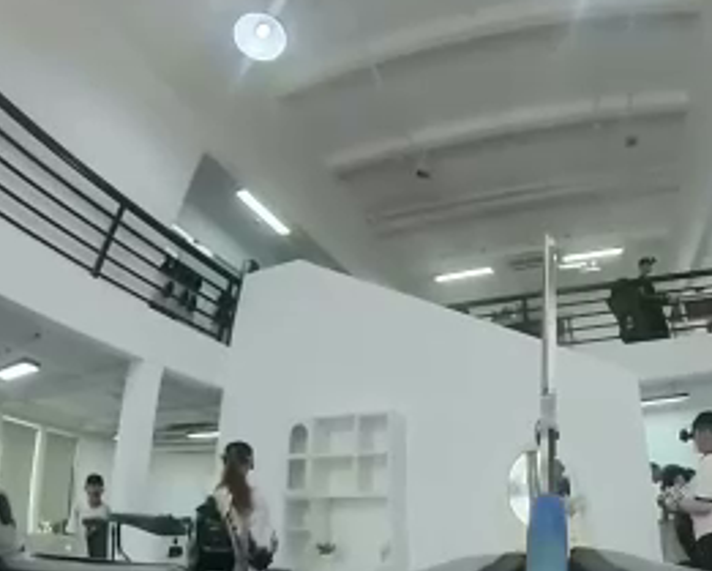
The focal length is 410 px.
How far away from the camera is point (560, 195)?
6.39 m

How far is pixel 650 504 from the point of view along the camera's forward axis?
2.03 metres

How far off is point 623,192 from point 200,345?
6527mm

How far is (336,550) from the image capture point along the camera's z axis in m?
3.03

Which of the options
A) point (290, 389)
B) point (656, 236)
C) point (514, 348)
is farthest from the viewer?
point (656, 236)

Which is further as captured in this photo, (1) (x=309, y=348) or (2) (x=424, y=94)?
(2) (x=424, y=94)

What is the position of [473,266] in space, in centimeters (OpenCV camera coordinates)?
(231.8, -42.5, 830.5)

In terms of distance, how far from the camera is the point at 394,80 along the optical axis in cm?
556.6

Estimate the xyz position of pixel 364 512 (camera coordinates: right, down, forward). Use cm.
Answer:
(-4.5, 172.6, 305.0)

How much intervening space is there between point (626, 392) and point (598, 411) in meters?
0.26

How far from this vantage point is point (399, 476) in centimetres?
300.0

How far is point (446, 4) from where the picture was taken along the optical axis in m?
4.53

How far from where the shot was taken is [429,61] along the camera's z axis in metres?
5.21

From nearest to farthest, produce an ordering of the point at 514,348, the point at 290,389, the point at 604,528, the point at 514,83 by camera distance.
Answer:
the point at 604,528
the point at 514,348
the point at 290,389
the point at 514,83

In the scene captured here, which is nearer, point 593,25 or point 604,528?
point 604,528

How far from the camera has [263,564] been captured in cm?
246.9

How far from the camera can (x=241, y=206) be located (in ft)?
24.06

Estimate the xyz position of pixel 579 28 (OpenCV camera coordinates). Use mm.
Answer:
(2383, -3298, 4241)

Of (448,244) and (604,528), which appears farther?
(448,244)

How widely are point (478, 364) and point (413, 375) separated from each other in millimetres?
566

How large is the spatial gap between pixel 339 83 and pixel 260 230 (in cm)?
300.1

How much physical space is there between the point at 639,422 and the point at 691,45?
16.287 feet

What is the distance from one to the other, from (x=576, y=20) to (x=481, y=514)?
17.788 ft
